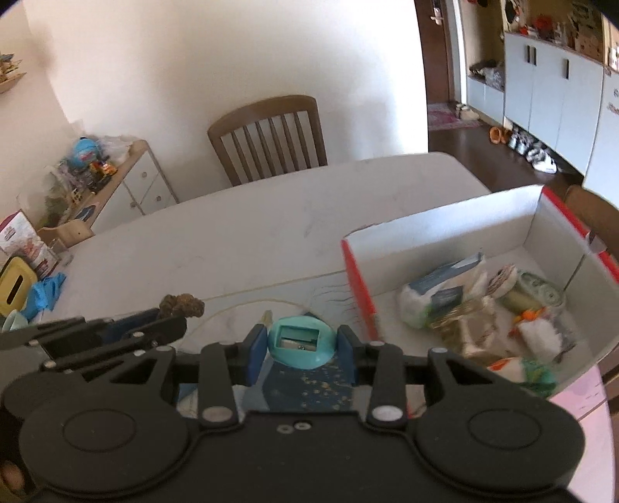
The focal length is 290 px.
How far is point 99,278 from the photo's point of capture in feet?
1.744

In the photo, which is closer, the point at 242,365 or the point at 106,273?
the point at 242,365

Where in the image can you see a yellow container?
[16, 290]

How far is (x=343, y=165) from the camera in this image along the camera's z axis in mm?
574

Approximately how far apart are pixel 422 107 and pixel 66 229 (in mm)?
1485

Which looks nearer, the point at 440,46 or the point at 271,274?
the point at 271,274

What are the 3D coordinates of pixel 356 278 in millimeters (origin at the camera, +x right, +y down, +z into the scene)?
(46, 12, 247)

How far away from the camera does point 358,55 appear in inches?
36.35

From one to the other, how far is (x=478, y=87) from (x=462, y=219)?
107.04 inches

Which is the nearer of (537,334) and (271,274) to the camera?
(537,334)

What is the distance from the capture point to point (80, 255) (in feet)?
2.077

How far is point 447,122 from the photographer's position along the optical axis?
2.172 metres

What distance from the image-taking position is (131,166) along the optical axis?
959 mm

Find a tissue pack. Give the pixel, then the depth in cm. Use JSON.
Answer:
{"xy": [437, 288], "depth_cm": 26.4}

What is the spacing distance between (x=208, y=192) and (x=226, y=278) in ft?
3.399

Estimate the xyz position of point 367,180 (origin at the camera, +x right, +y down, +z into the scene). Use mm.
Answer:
(119, -157, 517)

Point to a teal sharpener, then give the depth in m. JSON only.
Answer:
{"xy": [301, 343], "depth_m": 0.138}

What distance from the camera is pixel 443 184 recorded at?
0.465 metres

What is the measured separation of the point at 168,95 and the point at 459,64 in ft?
8.623

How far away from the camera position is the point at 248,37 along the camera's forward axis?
2.740 feet
